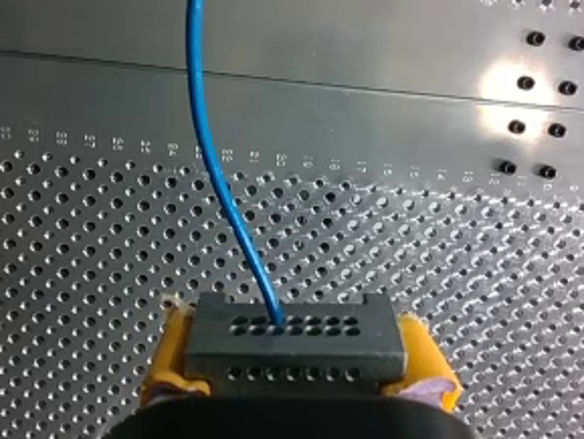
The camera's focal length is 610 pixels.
depth reading for pixel (453,164) (millimetres)	452
est. distance pixel (43,124) to pixel (263,128) (millimetres)	158
distance camera to pixel (419,106) (millimetres)	440
direct distance pixel (29,342)–pixel (453,164) (millimetres)	360
